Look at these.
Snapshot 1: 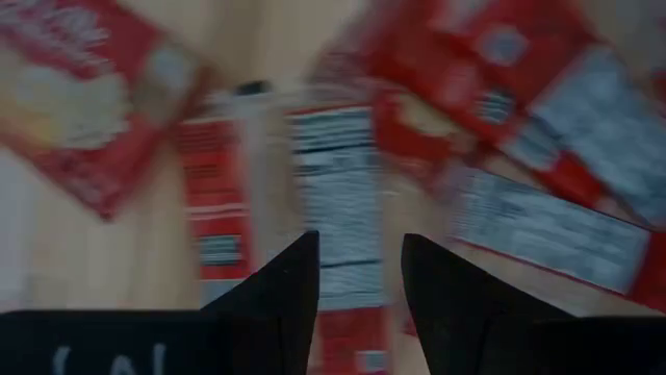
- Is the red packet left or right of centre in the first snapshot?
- left
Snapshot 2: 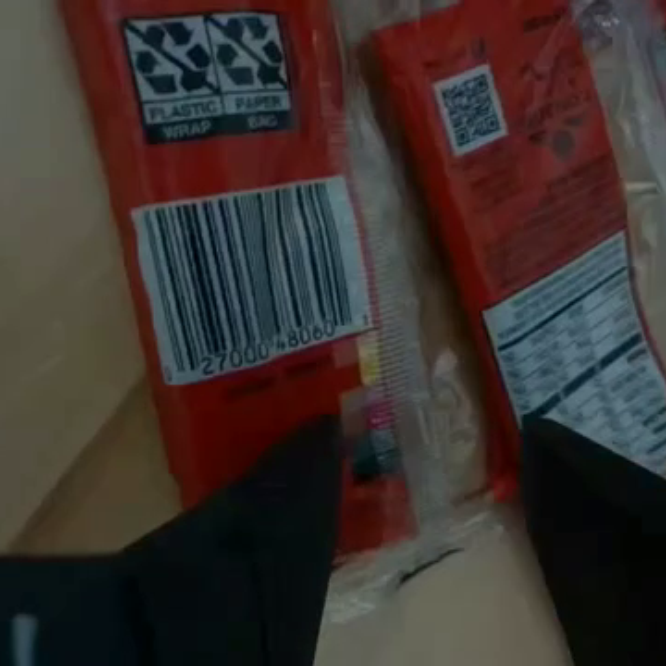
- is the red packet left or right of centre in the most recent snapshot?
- left
